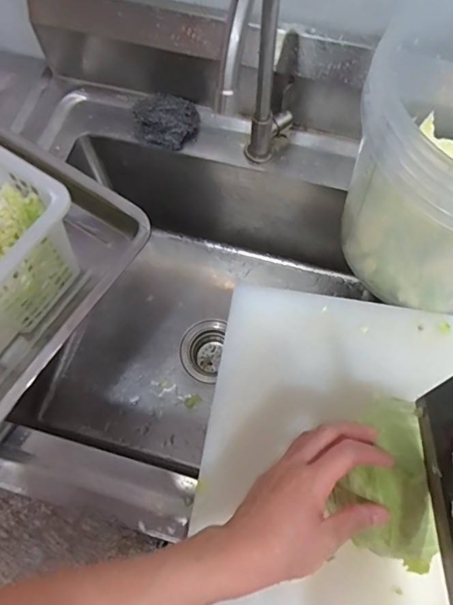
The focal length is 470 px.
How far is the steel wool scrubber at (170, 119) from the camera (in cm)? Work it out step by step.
Edge pixels: (134, 120), (200, 120)
True size ≈ 9.4 cm
Size in the image = 200 - 134 = 66 px
Distance = focal length * true size / size in the image = 470 * 9.4 / 66 = 66.9 cm
